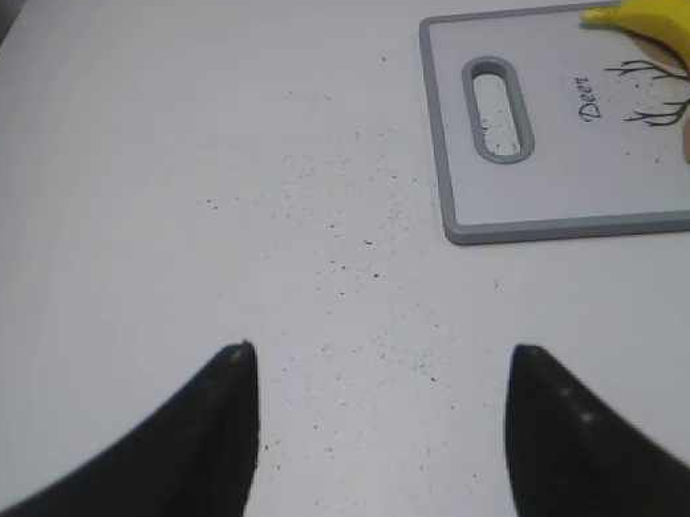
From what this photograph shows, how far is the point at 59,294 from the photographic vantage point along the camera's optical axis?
39.8cm

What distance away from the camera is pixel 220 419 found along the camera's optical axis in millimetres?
97

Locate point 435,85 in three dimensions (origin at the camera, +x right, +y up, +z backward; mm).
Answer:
(66, 126, -466)

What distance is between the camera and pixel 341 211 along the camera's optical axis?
41.5 centimetres

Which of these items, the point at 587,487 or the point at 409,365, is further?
the point at 409,365

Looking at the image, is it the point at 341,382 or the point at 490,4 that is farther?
the point at 490,4

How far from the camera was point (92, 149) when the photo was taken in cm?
46.8

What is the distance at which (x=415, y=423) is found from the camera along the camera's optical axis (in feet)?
1.09

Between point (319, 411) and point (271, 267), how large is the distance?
0.10 metres

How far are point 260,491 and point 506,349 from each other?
14.3 centimetres

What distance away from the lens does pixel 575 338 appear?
350 millimetres

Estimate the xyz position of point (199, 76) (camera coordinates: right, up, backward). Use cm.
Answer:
(-11.3, 14.2, -50.5)

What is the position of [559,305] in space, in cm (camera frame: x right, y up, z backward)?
(11.9, -2.6, -36.2)

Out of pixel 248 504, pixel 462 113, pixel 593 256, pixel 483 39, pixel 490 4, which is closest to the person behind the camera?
pixel 248 504

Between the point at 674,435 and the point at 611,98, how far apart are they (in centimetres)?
23.2

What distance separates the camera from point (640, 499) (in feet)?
0.24

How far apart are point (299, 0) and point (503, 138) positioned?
235mm

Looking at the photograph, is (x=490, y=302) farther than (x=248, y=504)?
Yes

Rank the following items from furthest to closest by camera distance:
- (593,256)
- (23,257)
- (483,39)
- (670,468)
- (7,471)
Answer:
(483,39)
(23,257)
(593,256)
(7,471)
(670,468)

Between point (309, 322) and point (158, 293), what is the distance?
0.308 feet

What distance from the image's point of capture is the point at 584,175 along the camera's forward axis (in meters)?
0.40

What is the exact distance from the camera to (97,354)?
1.225 ft

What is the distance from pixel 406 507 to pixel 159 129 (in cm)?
31.0
